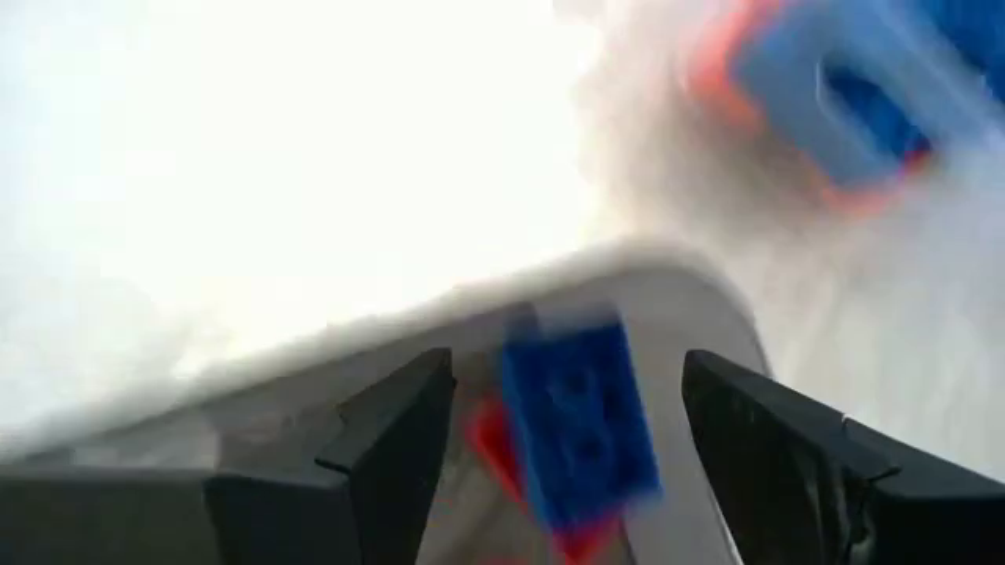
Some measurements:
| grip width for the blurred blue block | 3.4 centimeters. |
